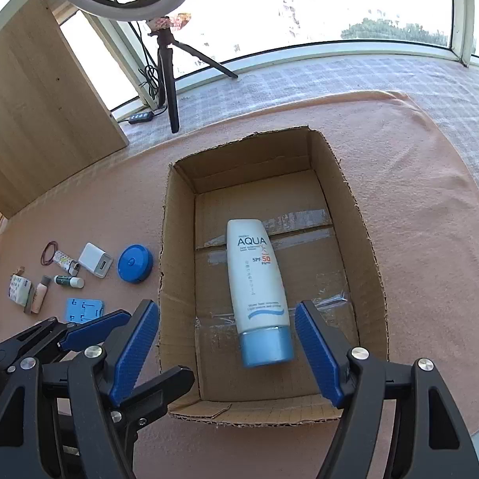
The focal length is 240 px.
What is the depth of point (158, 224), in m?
0.316
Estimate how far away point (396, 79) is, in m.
0.311
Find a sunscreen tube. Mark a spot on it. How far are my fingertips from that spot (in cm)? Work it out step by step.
Where the fingertips would meet: pixel (227, 307), depth ≈ 12.9 cm
Sunscreen tube: pixel (258, 286), depth ≈ 20.2 cm
Forward = object depth - fingertip depth = 20.2 - 12.9 = 7.3 cm
Right of the fingertips ≈ 2.7 cm
Down from the fingertips ≈ 0.2 cm
Distance = √(forward² + right² + down²) = √(7.3² + 2.7² + 0.2²) = 7.8 cm
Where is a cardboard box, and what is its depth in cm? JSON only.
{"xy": [366, 251], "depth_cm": 16.4}
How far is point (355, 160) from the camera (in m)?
0.264
